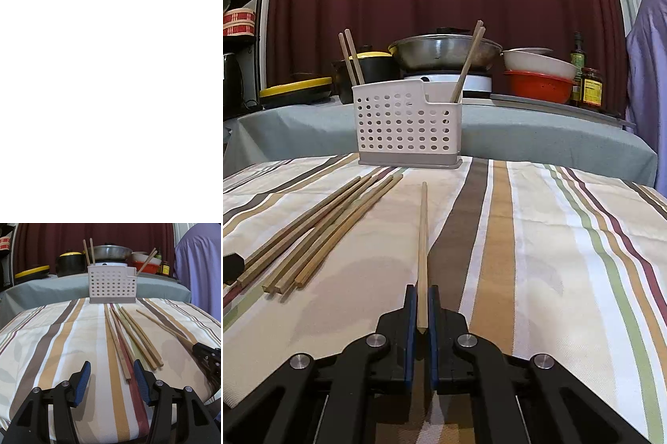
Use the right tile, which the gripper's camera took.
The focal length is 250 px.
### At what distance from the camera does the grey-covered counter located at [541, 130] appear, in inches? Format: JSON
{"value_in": 18.7}

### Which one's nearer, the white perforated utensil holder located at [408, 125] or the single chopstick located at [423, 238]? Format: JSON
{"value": "single chopstick"}

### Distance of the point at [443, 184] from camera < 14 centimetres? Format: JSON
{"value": false}

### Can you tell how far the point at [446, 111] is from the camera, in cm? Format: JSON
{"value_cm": 35.1}

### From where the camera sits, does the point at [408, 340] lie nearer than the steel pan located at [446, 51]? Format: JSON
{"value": true}

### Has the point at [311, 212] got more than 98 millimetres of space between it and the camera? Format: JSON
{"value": true}

